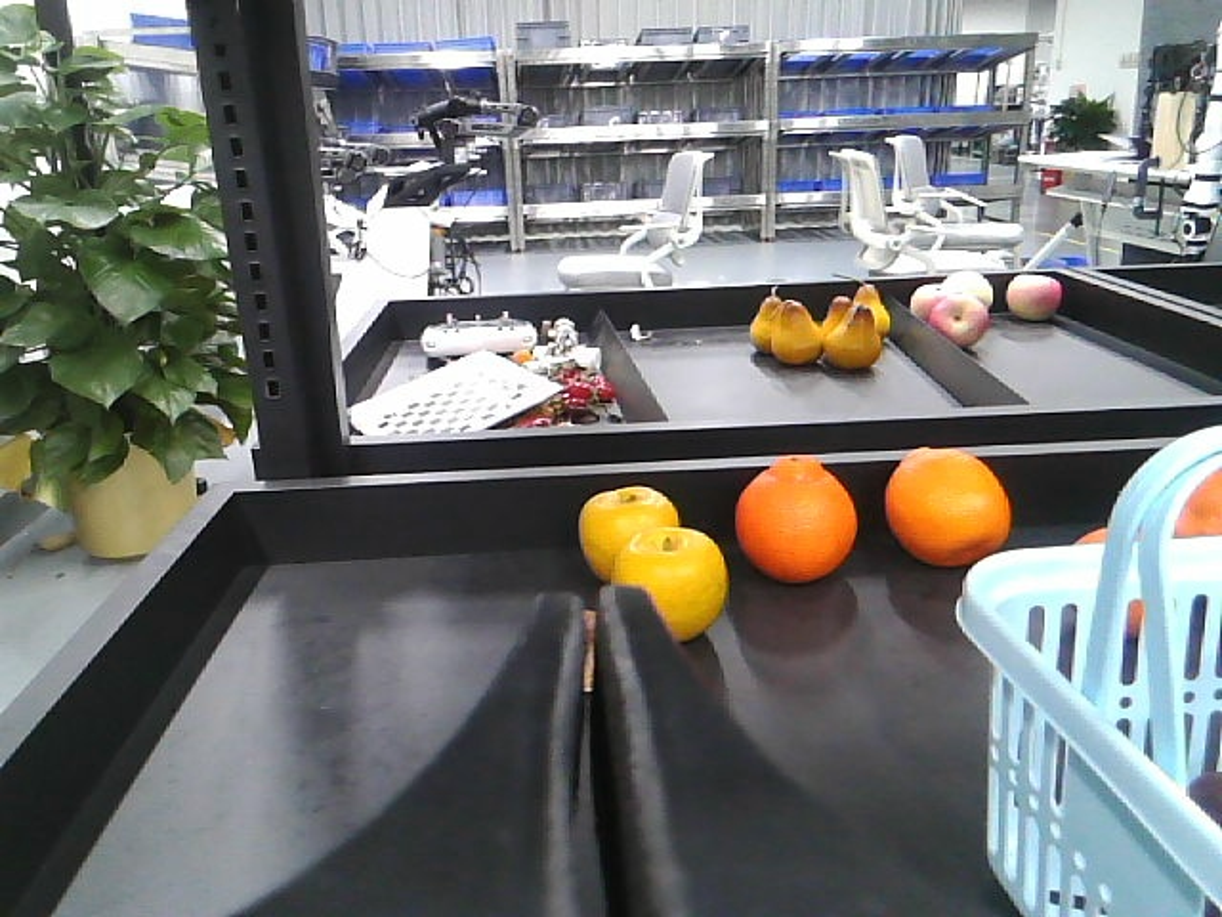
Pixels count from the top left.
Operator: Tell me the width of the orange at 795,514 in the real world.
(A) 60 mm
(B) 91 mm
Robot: B
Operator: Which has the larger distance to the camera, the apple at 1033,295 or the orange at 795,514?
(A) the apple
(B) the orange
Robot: A
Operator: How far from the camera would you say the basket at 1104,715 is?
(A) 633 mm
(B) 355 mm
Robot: B
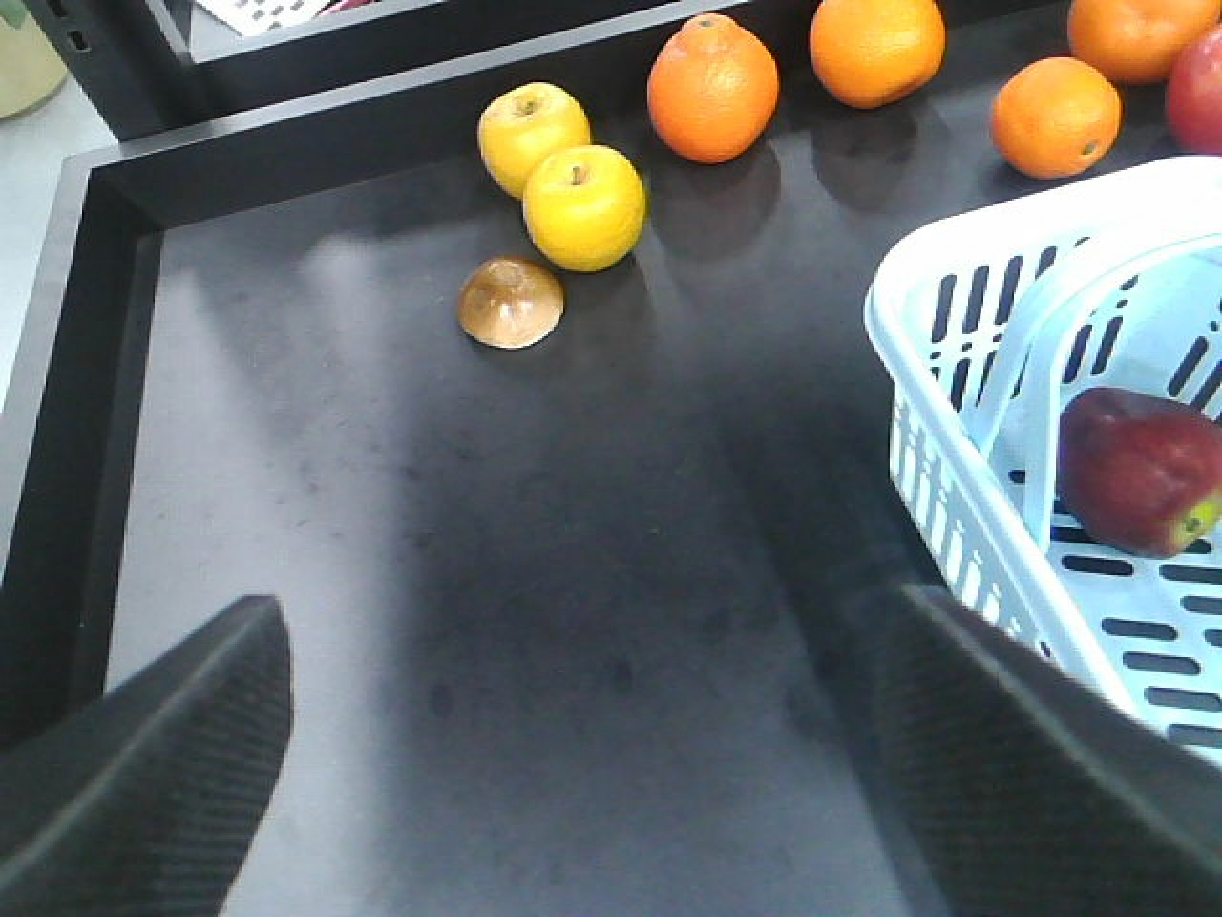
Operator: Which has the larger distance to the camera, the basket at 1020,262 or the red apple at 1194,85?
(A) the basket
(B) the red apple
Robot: B
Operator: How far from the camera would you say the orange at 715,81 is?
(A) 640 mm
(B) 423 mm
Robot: A
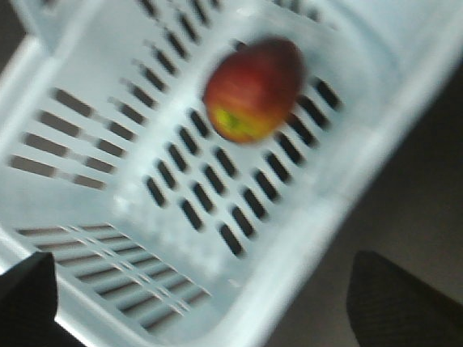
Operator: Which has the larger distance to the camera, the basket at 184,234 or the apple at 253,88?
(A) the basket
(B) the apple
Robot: A
